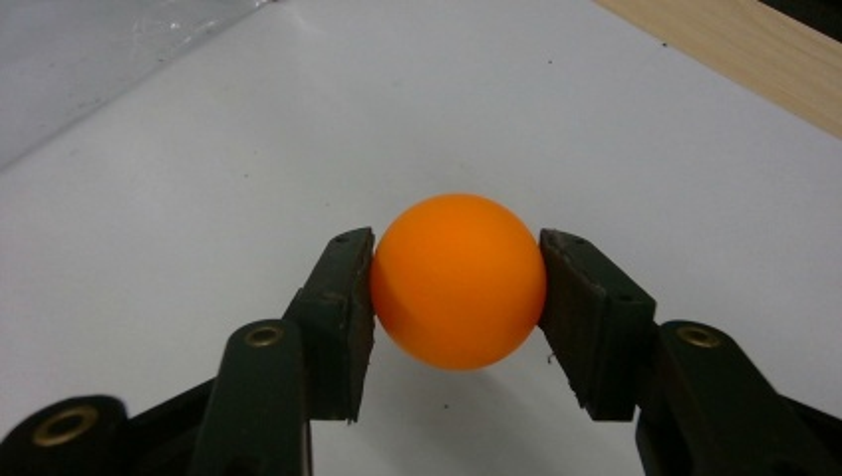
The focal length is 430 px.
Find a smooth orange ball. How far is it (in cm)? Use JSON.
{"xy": [457, 264], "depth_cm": 7.9}
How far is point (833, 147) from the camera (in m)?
0.189
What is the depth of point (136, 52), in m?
0.201
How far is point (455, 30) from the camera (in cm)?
21.2
